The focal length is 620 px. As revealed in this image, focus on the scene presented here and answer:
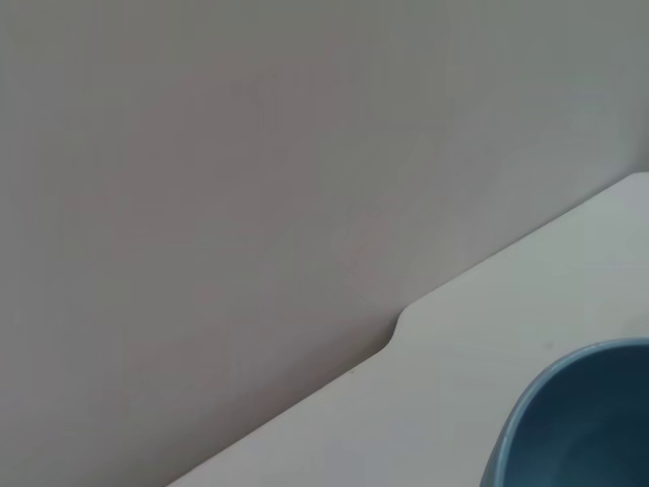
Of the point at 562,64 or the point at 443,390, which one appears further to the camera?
the point at 562,64

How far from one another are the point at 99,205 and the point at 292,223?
0.121 metres

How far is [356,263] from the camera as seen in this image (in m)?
0.427

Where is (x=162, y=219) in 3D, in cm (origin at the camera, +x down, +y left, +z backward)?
(-1.3, 7.8, -31.2)

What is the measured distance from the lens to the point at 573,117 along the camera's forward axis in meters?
0.551

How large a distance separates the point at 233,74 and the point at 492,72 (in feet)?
0.731

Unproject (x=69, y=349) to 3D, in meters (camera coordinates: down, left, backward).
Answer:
(0.051, 0.122, -0.305)

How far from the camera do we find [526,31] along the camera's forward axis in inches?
18.08

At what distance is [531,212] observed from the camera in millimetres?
566

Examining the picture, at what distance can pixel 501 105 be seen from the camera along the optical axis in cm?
47.2

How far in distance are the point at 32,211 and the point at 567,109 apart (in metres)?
0.445

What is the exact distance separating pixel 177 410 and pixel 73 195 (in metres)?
0.152

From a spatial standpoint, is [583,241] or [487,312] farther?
[583,241]

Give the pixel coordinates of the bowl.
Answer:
(578,431)

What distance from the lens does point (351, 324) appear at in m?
0.447

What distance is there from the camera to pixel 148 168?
0.297m

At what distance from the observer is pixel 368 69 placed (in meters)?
0.368

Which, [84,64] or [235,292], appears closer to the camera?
[84,64]
